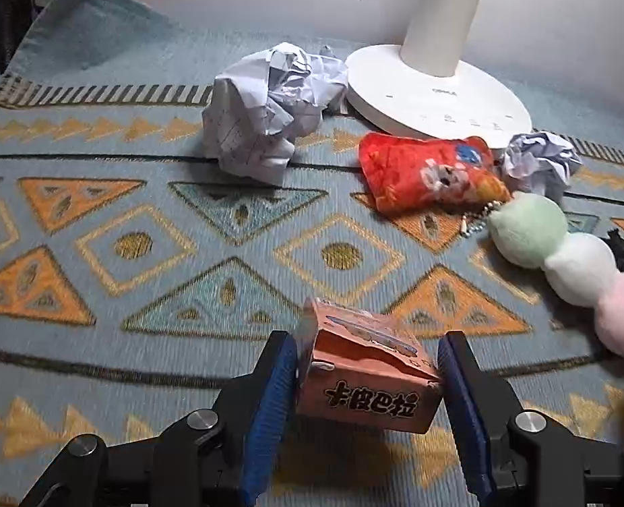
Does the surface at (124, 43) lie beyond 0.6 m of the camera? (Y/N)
N

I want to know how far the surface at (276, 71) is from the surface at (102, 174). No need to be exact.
0.11 m

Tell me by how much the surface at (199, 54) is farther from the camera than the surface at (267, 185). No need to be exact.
0.09 m

